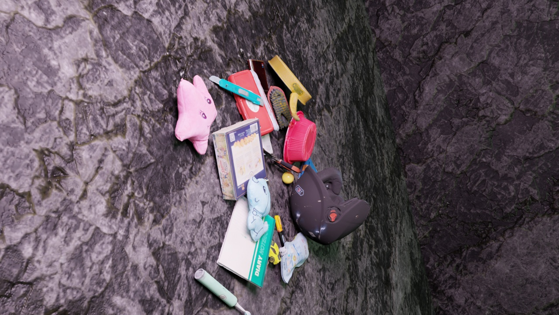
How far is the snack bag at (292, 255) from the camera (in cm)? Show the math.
Edge pixels: (300, 232), (287, 283)
Real size across the view: about 16.4 cm
Size in pixels = sqrt((300 - 287)^2 + (283 - 232)^2) = 53 px
Focal length: about 400 px
Distance from the camera = focal length * real size / size in pixels = 400 * 16.4 / 53 = 123.8 cm
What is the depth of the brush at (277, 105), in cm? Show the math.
Edge pixels: (271, 85), (287, 126)
Real size across the view: about 14.8 cm
Size in pixels = sqrt((287 - 271)^2 + (126 - 85)^2) = 44 px
Distance from the camera = focal length * real size / size in pixels = 400 * 14.8 / 44 = 134.5 cm
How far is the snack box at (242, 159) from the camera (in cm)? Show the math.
Edge pixels: (233, 124), (245, 194)
Real size across the view: about 19.0 cm
Size in pixels = sqrt((245 - 233)^2 + (194 - 124)^2) = 71 px
Distance from the camera = focal length * real size / size in pixels = 400 * 19.0 / 71 = 107.0 cm
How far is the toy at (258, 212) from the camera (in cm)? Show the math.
Edge pixels: (254, 176), (255, 241)
Real size across the view: about 17.4 cm
Size in pixels = sqrt((255 - 254)^2 + (241 - 176)^2) = 65 px
Distance from the camera = focal length * real size / size in pixels = 400 * 17.4 / 65 = 107.1 cm
